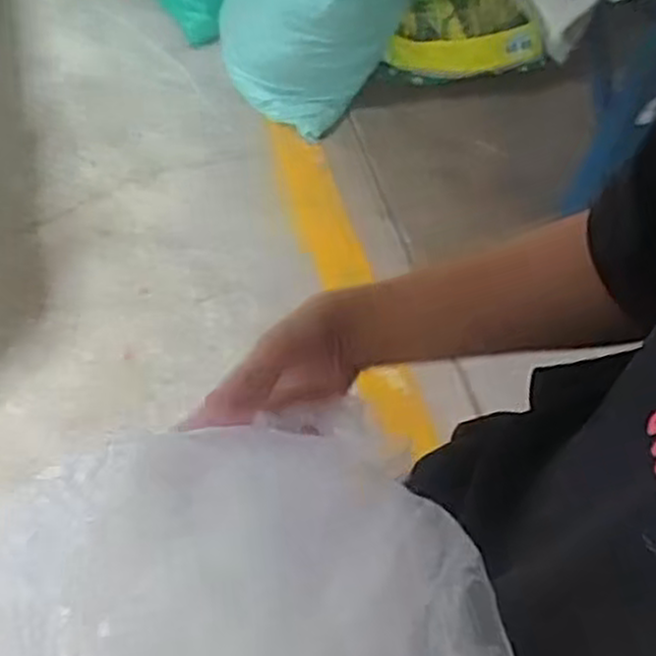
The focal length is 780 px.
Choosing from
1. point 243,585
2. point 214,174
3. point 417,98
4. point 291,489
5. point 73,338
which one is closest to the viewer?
point 243,585

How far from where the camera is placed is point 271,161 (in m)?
1.839

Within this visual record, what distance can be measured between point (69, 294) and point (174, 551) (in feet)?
4.490

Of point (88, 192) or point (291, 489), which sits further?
point (88, 192)

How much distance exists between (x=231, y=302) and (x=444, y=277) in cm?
120.0

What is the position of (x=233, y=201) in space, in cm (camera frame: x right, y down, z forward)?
(-21.5, -29.0, 175.9)

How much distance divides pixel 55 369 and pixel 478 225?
98.1 centimetres

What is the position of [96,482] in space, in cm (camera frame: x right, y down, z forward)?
(-10.0, 6.6, 34.9)

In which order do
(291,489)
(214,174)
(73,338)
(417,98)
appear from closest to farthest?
(291,489)
(73,338)
(214,174)
(417,98)

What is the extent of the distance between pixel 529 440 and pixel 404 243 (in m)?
1.352

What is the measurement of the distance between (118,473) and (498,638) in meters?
0.172

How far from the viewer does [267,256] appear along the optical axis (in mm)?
1732

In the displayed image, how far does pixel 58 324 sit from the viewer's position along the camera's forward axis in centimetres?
157.0

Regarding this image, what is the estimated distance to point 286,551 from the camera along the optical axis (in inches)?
13.28

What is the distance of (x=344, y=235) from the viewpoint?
5.816ft

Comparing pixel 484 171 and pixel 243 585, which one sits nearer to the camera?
pixel 243 585

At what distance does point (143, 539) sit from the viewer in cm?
31.4

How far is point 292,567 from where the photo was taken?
33.0 centimetres

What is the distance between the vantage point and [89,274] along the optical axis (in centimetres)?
161.4

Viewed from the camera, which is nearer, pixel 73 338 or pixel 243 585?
pixel 243 585

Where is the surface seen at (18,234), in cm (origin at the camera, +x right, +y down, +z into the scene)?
(-64.9, -19.6, 161.4)

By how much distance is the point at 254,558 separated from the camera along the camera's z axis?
0.328 meters

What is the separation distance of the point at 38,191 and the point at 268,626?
1518 millimetres
